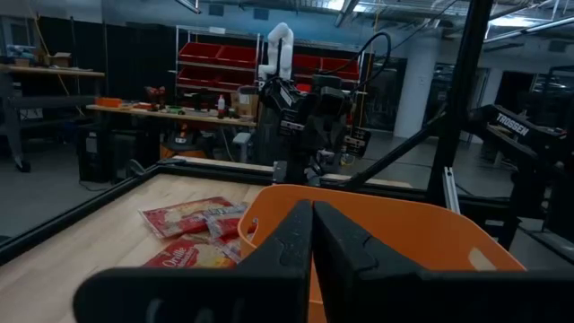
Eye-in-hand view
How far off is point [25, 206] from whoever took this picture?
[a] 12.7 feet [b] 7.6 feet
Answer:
b
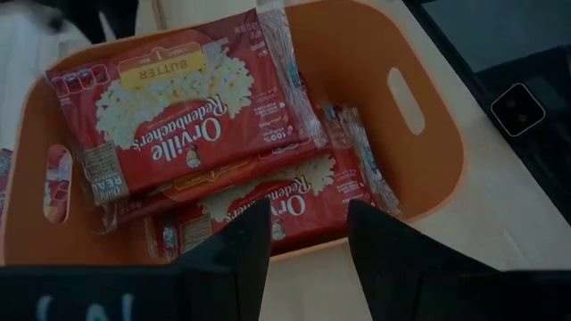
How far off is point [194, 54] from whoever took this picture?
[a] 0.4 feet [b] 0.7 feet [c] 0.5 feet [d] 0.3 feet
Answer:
b
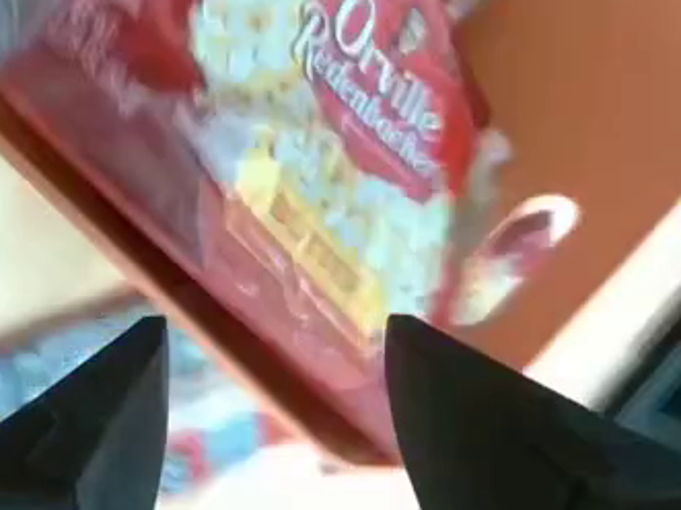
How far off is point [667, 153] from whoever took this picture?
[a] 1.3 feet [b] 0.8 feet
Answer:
b
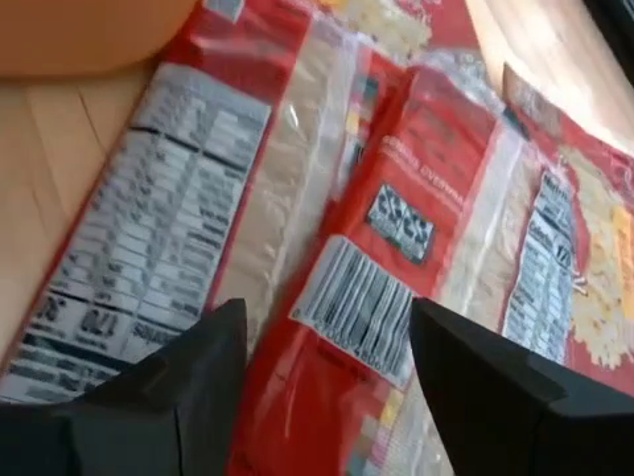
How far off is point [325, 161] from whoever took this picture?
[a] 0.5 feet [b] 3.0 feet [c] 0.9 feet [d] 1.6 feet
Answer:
a
